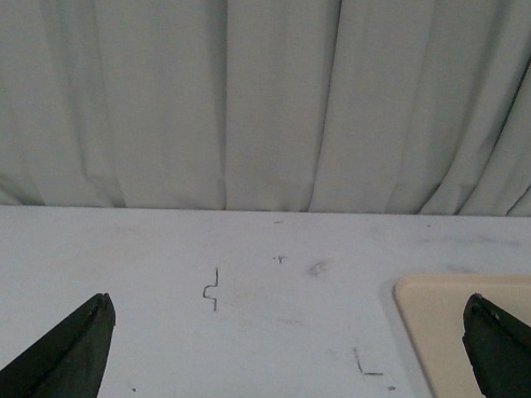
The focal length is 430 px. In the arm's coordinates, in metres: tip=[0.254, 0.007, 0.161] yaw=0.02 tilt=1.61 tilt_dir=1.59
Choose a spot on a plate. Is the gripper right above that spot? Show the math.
Plate: at (435, 319)
Going straight down, the gripper lands: below the image
Error right in the image ≈ 0.199 m
Error up in the image ≈ 0.251 m
Image right, in the arm's axes = (cos(yaw), sin(yaw)) = (cos(0.02), sin(0.02)) = (1.000, 0.020)
Image up, in the arm's axes = (-sin(yaw), cos(yaw)) = (-0.020, 1.000)
Move = error right × image right + error up × image up = 0.199 × (1.000, 0.020) + 0.251 × (-0.020, 1.000) = (0.194, 0.255) m
Target = tip + move = (0.254, 0.007) + (0.194, 0.255) = (0.448, 0.262) m
Distance to move = √(0.194² + 0.255²) = 0.320 m
Lined up (within 0.02 m)? 0.320 ≥ 0.02, so no
